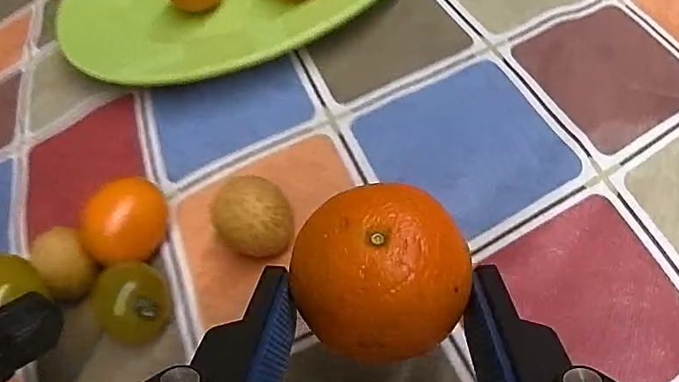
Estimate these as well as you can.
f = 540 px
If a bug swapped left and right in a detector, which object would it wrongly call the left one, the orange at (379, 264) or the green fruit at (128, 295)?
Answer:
the orange
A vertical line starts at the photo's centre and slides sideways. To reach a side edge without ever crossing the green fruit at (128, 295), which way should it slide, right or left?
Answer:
right
